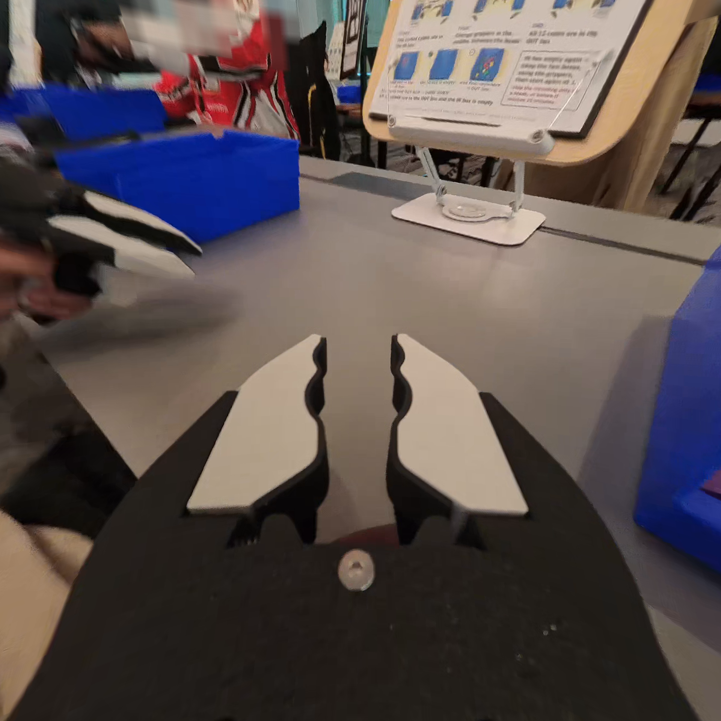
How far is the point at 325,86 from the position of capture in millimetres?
1382

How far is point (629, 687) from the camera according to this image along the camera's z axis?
0.04m

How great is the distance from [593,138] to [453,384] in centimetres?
39.2

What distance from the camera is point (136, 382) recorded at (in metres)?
0.25

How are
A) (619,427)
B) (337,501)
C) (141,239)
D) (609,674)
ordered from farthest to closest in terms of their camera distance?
(141,239) > (619,427) > (337,501) > (609,674)

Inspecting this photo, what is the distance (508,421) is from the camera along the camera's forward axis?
8.3cm

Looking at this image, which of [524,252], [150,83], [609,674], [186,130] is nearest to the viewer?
[609,674]

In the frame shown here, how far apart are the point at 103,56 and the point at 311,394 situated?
1348mm

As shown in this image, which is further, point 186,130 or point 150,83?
point 150,83

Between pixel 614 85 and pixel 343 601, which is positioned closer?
pixel 343 601

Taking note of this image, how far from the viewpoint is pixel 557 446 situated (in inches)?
8.13

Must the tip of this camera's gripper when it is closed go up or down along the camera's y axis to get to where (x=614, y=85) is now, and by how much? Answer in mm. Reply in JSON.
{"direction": "up", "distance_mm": 267}

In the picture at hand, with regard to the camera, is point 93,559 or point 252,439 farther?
point 252,439

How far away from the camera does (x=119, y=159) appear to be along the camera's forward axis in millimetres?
481

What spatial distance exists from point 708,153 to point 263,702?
2681 millimetres

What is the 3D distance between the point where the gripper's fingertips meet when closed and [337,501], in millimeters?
101

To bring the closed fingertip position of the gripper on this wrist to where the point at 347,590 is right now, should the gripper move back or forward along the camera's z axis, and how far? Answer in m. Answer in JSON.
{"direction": "back", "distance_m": 0.096}

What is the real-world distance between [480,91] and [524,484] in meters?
0.47

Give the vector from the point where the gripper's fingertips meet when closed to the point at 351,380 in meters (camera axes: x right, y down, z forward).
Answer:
(-0.007, 0.026, 0.107)

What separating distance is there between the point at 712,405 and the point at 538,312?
198mm

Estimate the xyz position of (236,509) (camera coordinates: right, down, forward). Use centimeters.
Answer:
(-2.5, 3.0, 6.2)

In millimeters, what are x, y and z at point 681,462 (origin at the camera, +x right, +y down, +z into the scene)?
(151, 48, 142)

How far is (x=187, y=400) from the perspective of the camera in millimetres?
235

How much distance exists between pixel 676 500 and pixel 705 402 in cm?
5.3

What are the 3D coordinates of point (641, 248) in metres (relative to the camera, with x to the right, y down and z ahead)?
(0.399, -0.159, 0.430)

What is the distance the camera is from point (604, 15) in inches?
11.87

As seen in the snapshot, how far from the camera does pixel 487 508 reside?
6.2 centimetres
